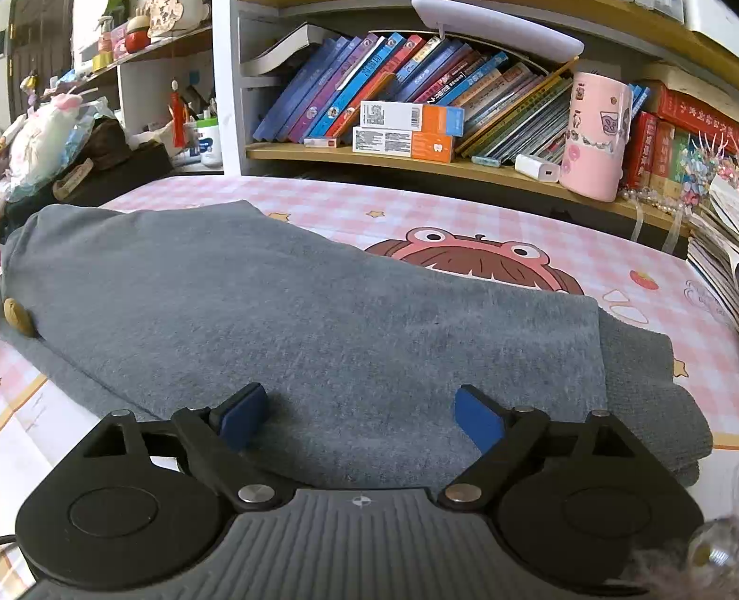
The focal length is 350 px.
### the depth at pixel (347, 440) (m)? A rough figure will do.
0.12

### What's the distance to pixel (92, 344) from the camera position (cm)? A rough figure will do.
15

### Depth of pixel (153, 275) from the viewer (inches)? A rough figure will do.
8

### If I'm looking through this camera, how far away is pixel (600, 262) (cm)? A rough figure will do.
31

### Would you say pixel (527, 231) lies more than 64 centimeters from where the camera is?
No.

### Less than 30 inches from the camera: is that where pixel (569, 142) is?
Yes.

